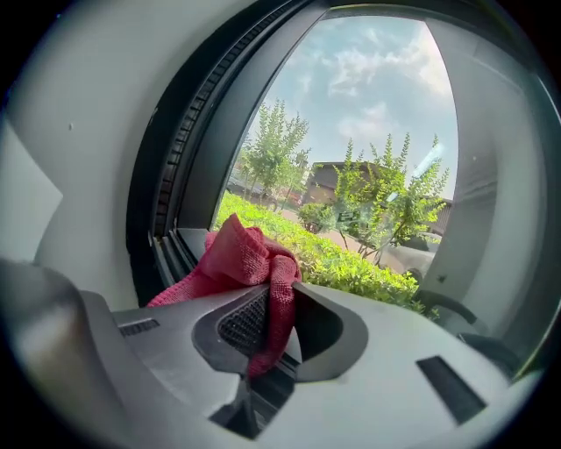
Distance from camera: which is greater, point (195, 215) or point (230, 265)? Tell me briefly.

The farther one is point (195, 215).

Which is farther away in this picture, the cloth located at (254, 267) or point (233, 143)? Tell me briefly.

Point (233, 143) is deeper.

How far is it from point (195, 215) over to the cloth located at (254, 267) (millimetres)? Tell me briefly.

Approximately 145 millimetres.

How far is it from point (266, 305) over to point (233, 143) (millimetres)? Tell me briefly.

About 212 millimetres, straight-line.

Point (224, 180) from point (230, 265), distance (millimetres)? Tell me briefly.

I get 152 millimetres.

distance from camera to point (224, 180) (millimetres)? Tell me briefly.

Estimated at 196 millimetres.

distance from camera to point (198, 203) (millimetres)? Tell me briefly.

Looks like 176 millimetres.

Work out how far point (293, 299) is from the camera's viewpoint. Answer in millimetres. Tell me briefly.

That's 89 millimetres.

